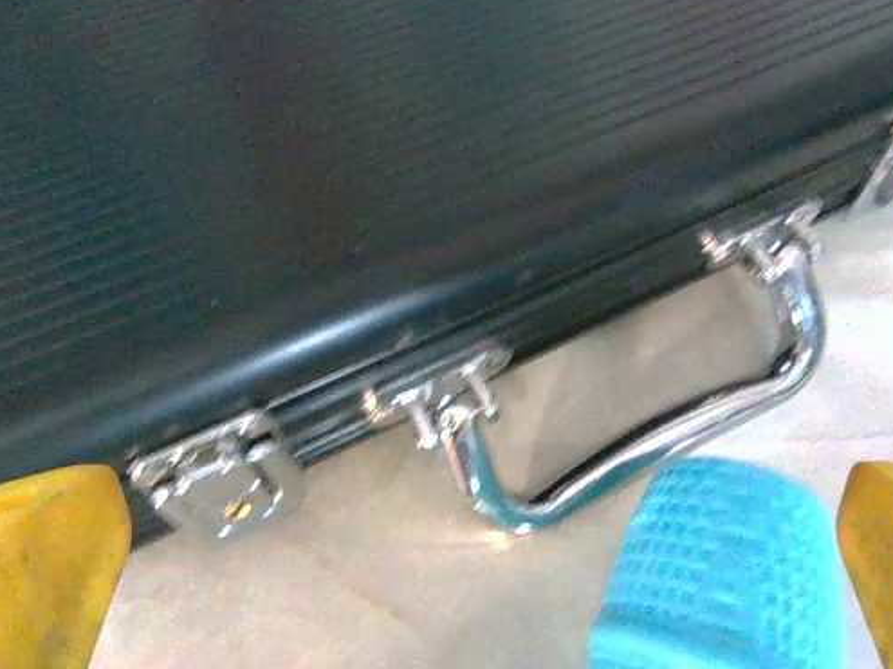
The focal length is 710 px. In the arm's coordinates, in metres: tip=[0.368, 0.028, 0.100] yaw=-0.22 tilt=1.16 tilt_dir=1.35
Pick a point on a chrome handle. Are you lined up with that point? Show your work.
Chrome handle: at (690, 428)
Where the gripper would land, going straight down: (480, 640)
Offset right in the image ≈ 0.052 m
Offset up in the image ≈ 0.043 m
Image right, in the arm's axes = (cos(yaw), sin(yaw)) = (cos(-0.22), sin(-0.22)) = (0.976, -0.218)
Image up, in the arm's axes = (-sin(yaw), cos(yaw)) = (0.218, 0.976)
Move = offset right · image right + offset up · image up = 0.052 · (0.976, -0.218) + 0.043 · (0.218, 0.976) = (0.060, 0.031) m
Goal = tip + move = (0.368, 0.028) + (0.060, 0.031) = (0.428, 0.059) m
Length of the move = √(0.060² + 0.031²) = 0.068 m
Lined up (within 0.02 m)? 0.068 ≥ 0.02, so no
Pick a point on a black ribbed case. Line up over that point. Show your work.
Black ribbed case: at (397, 73)
Where the gripper would land, going straight down: (480, 640)
Offset right in the image ≈ -0.020 m
Offset up in the image ≈ 0.110 m
Image right, in the arm's axes = (cos(yaw), sin(yaw)) = (cos(-0.22), sin(-0.22)) = (0.976, -0.218)
Image up, in the arm's axes = (-sin(yaw), cos(yaw)) = (0.218, 0.976)
Move = offset right · image right + offset up · image up = -0.020 · (0.976, -0.218) + 0.110 · (0.218, 0.976) = (0.004, 0.112) m
Goal = tip + move = (0.368, 0.028) + (0.004, 0.112) = (0.372, 0.140) m
Length of the move = √(0.004² + 0.112²) = 0.112 m
Lined up already (within 0.02 m)? 0.112 ≥ 0.02, so no
